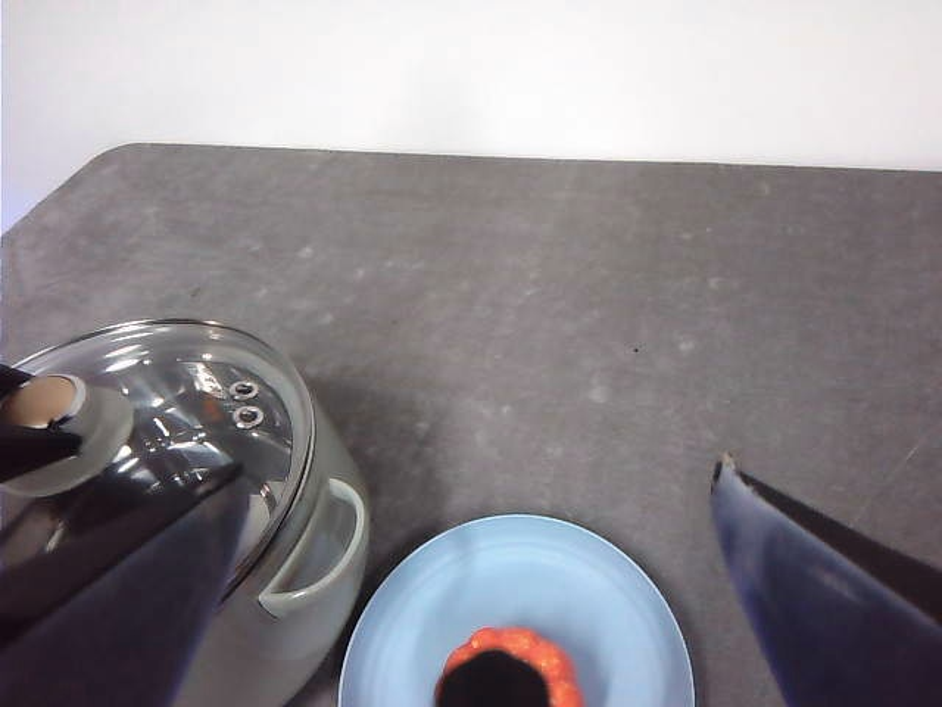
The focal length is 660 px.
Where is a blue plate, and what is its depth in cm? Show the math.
Location: (537, 573)
Edges: (365, 611), (668, 611)
Span in the image = 668 - 365 = 303 px
Physical span ≈ 18.3 cm
Distance from the camera = focal length · physical span / span in the image = 660 · 18.3 / 303 = 39.9 cm
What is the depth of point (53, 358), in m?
0.426
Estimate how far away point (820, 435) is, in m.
0.478
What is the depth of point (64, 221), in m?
0.829
